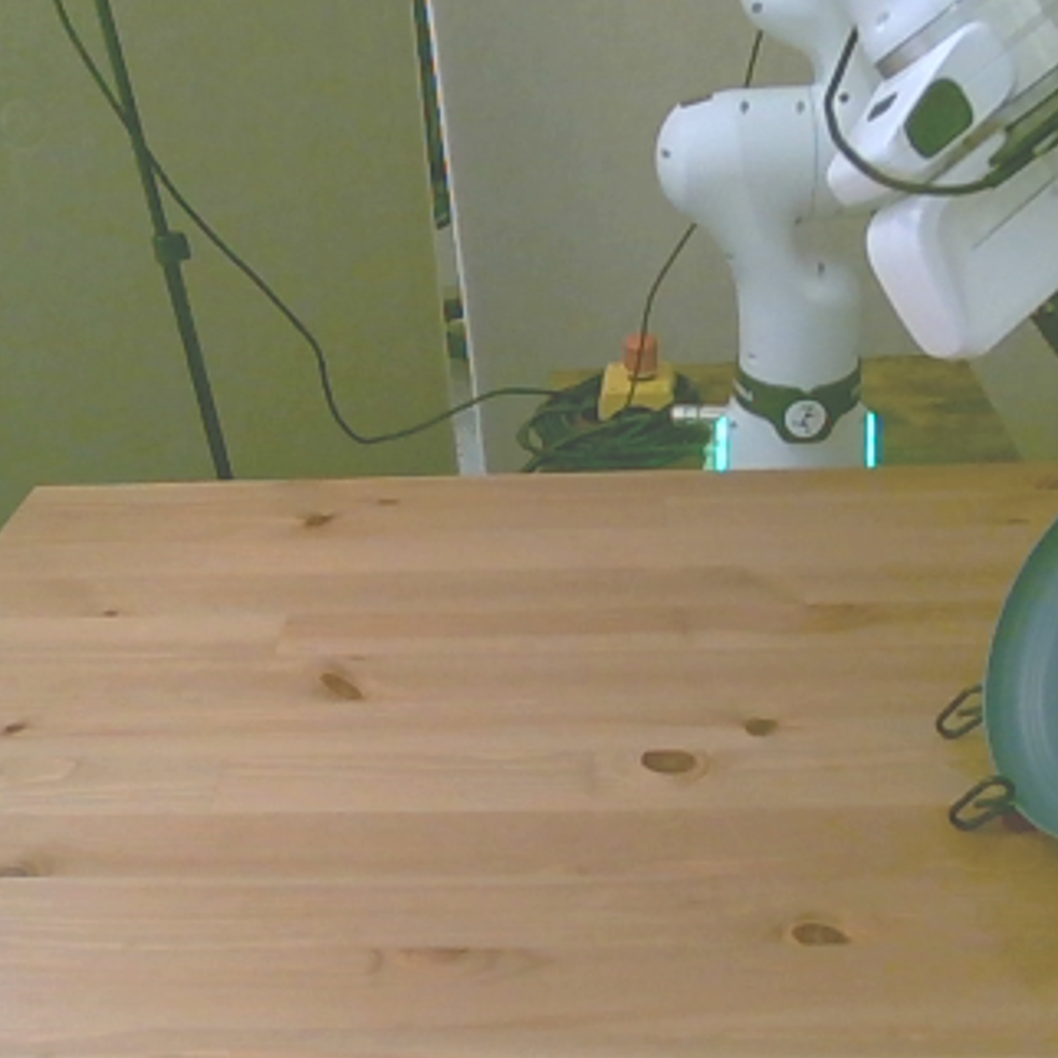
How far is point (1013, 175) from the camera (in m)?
0.55
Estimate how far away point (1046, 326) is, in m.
0.59
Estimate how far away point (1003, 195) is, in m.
0.55
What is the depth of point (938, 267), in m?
0.54
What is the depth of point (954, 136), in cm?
52.7
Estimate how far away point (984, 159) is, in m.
0.54
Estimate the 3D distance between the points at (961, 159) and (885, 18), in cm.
6.7
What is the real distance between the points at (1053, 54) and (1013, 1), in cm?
2.7
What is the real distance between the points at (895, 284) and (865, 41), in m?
0.10
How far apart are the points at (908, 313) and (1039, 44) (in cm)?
11.8
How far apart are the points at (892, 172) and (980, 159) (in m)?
0.04
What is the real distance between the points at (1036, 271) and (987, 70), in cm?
8.7
